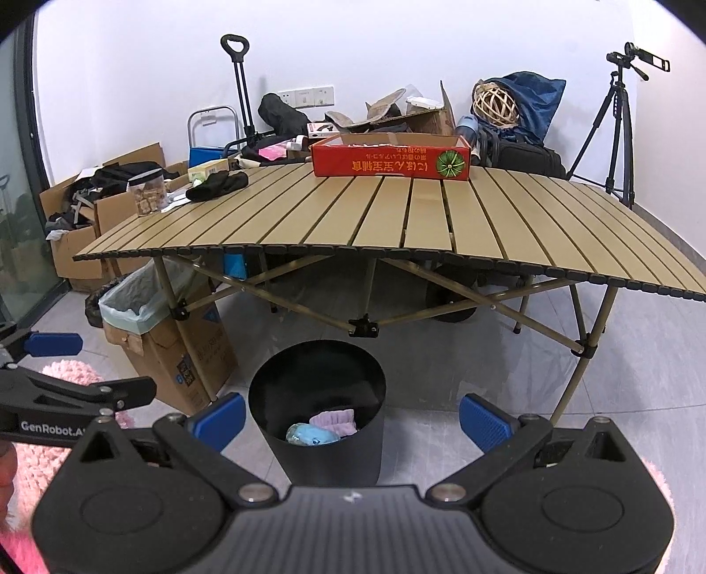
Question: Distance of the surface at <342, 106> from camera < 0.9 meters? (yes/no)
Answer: no

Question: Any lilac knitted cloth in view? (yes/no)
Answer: yes

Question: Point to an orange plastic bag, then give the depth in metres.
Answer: I can't see the orange plastic bag here.

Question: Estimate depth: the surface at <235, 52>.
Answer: The surface at <235, 52> sits about 0.873 meters away.

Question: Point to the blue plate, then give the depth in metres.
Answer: I don't see any blue plate in this image.

